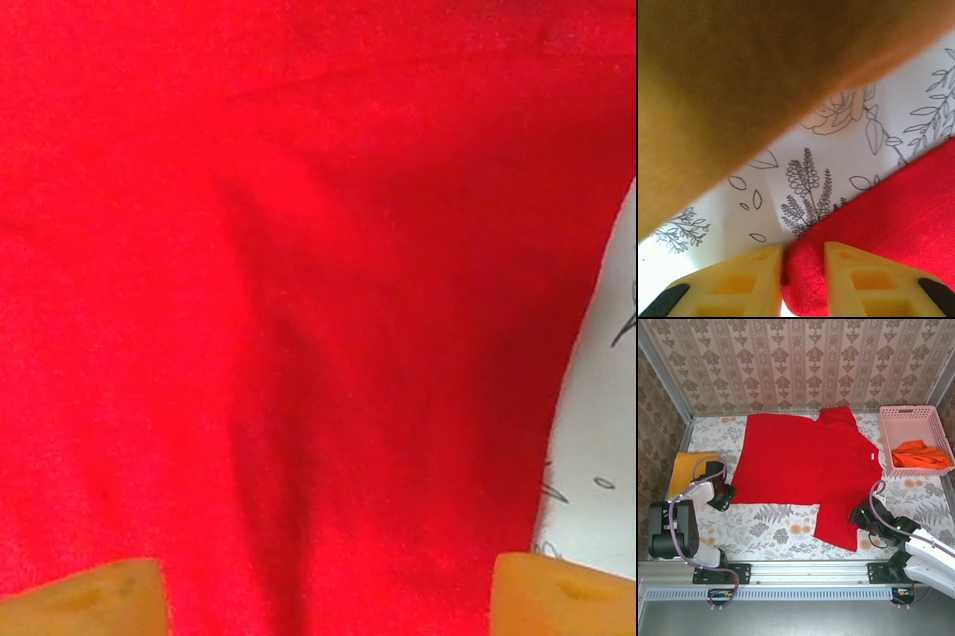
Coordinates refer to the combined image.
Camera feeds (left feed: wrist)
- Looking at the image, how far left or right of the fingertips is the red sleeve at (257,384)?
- 0.5 inches left.
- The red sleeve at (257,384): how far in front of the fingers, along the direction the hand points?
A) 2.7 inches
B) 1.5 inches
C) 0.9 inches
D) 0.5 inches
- A) 2.7 inches
